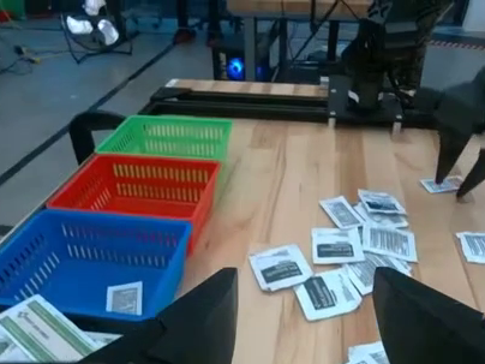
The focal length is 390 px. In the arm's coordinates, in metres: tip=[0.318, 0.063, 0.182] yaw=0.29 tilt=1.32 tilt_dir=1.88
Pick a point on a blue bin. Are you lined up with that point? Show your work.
Blue bin: pixel (73, 252)
Going straight down, the gripper lands: below the image
Gap right in the image ≈ -0.220 m
Gap up in the image ≈ 0.221 m
Image right, in the arm's axes = (cos(yaw), sin(yaw)) = (cos(0.29), sin(0.29)) = (0.958, 0.286)
Image up, in the arm's axes = (-sin(yaw), cos(yaw)) = (-0.286, 0.958)
Move = gap right * image right + gap up * image up = -0.220 * (0.958, 0.286) + 0.221 * (-0.286, 0.958) = (-0.274, 0.149) m
New position = tip + move = (0.318, 0.063) + (-0.274, 0.149) = (0.044, 0.212) m
Distance to move = sqrt((-0.274)^2 + 0.149^2) = 0.312 m
Lined up (within 0.02 m)? 0.312 >= 0.02, so no
